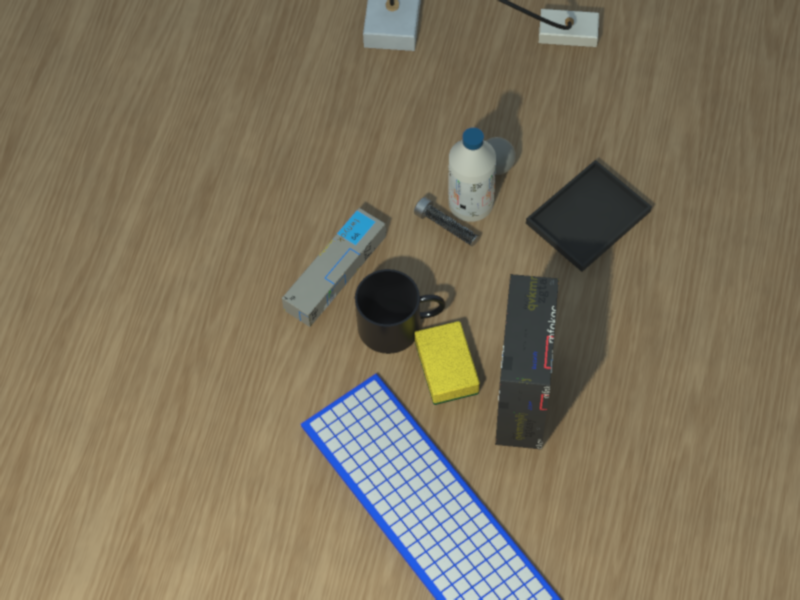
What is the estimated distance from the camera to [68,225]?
2.472 meters

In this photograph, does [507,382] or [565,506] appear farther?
[565,506]

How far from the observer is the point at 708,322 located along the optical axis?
237.1cm

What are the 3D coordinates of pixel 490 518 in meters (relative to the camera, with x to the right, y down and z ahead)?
(0.122, 0.294, 2.222)

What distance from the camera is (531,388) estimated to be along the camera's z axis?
2.115 metres

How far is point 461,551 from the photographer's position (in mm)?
2201

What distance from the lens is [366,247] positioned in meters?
2.402

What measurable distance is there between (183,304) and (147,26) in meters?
0.514

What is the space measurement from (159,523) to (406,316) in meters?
0.458

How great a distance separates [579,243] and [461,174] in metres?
0.216

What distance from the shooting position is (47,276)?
2.431 metres

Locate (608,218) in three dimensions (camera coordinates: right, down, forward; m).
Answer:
(0.310, -0.121, 2.454)

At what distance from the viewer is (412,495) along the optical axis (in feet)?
7.349

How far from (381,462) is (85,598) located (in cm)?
43.4

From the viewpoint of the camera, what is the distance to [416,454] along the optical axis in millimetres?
2265

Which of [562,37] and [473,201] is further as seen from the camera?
[562,37]
